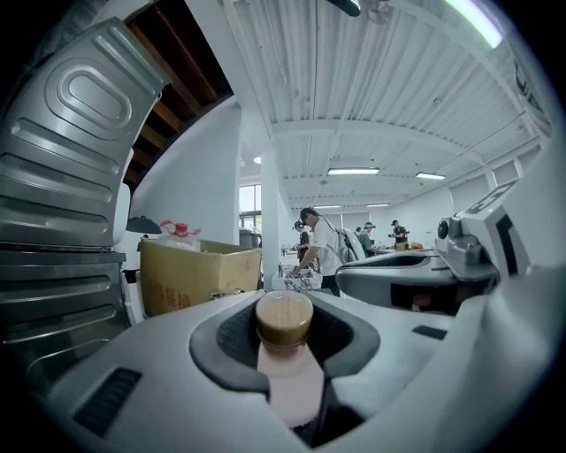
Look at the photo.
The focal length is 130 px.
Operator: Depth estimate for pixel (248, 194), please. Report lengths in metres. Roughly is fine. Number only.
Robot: 4.4
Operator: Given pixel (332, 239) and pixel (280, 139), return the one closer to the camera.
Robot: pixel (332, 239)
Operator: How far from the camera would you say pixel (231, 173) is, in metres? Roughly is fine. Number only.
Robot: 1.1
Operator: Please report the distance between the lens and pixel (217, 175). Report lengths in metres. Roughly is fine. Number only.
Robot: 1.1
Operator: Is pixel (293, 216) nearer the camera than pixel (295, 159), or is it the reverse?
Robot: pixel (295, 159)
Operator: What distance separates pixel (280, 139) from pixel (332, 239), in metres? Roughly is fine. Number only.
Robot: 2.0
